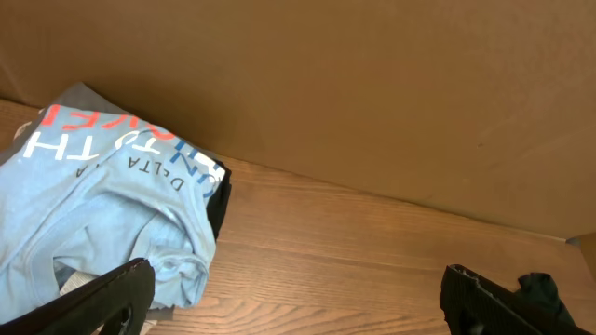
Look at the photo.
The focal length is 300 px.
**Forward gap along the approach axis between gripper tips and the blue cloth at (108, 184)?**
200 millimetres

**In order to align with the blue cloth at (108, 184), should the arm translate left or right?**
left

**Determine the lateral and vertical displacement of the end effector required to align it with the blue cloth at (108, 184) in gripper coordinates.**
left 197 millimetres; down 80 millimetres

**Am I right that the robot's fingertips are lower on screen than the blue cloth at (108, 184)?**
yes

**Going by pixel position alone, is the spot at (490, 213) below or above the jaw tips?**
above

